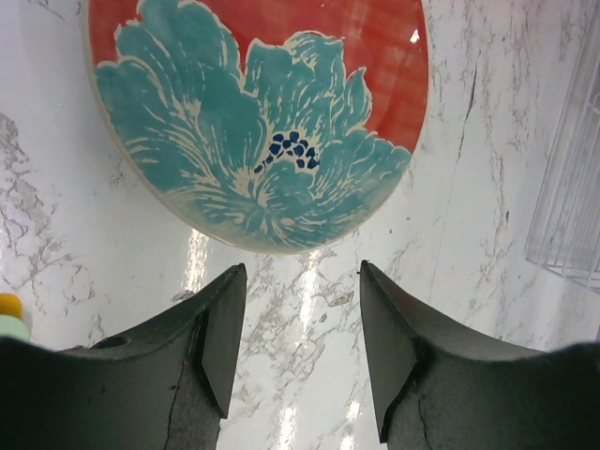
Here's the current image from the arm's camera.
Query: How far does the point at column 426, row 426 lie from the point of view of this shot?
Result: 0.069 m
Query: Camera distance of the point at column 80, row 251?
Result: 0.191 m
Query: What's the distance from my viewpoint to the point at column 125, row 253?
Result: 0.203 m
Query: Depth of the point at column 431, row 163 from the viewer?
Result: 0.326 m
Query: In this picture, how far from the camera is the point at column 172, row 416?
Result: 0.070 m
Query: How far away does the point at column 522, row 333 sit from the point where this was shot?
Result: 0.496 m
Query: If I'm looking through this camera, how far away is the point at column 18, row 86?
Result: 0.164 m
